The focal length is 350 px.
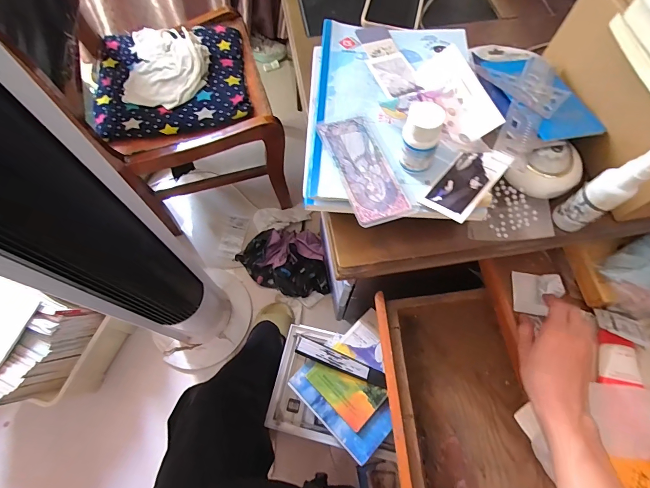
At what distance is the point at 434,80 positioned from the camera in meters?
0.388

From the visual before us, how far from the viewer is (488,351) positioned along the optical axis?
0.615m

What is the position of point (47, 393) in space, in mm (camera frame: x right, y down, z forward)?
(-655, 353, 814)

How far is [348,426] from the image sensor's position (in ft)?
2.273

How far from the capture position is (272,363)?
2.548 ft

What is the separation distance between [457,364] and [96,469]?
46.24 inches

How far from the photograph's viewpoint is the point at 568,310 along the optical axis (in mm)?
407

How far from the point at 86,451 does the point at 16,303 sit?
598mm

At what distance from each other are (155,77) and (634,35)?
95.3 cm

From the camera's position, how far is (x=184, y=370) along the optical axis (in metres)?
1.025

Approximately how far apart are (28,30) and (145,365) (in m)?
0.942

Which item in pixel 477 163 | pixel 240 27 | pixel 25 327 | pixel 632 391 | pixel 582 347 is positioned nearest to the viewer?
pixel 477 163

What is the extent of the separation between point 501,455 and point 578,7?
2.111ft

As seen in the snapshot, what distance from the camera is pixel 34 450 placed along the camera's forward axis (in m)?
1.015

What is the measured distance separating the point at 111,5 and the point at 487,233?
1.654 metres

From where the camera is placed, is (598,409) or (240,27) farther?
(240,27)

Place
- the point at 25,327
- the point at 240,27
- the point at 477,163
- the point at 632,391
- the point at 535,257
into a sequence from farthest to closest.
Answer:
the point at 240,27 > the point at 25,327 > the point at 535,257 > the point at 632,391 > the point at 477,163

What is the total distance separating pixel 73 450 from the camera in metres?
1.064

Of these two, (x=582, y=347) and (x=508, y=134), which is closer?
(x=508, y=134)

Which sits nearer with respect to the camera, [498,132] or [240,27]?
[498,132]

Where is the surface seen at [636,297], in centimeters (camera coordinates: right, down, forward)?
(41.2, 7.1, 45.6)

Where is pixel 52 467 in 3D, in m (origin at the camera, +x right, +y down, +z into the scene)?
(-0.820, 0.673, 1.039)

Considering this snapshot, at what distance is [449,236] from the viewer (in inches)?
14.65
